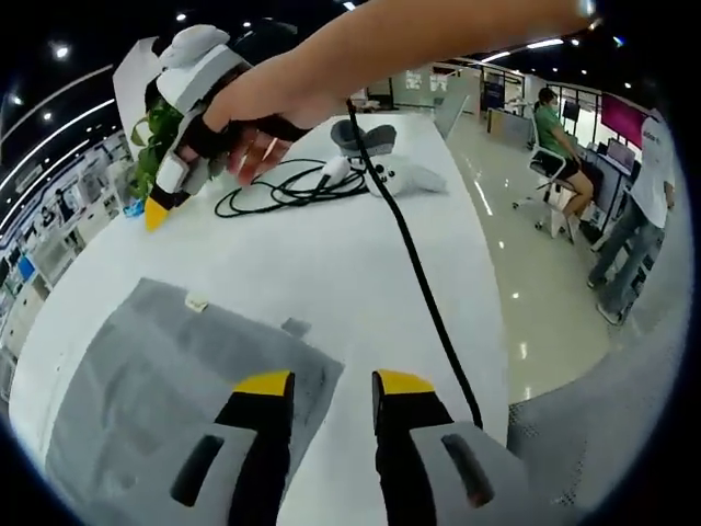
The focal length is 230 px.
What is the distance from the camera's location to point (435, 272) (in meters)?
0.233

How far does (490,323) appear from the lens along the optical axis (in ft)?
0.585

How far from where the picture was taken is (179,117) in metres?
0.295

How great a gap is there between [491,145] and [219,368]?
4.764 metres

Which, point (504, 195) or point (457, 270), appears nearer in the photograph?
point (457, 270)

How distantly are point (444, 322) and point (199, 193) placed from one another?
614 millimetres

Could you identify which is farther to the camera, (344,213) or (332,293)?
(344,213)

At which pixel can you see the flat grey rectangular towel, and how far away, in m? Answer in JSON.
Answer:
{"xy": [164, 395], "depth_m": 0.147}

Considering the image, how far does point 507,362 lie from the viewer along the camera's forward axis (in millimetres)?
148

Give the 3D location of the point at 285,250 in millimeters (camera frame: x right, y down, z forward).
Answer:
(-72, -21, 285)

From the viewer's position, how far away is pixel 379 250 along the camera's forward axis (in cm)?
26.6

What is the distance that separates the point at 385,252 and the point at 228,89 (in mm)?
224

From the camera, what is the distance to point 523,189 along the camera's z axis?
6.728 ft

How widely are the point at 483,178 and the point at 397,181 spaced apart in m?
2.671

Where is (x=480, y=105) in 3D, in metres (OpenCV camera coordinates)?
(3.471, -4.067, 4.030)

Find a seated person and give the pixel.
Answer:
(553, 137)

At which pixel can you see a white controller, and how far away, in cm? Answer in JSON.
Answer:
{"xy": [406, 175], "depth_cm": 33.6}

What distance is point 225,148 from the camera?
0.169 m

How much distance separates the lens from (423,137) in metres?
0.678

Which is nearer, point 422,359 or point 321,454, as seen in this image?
point 321,454
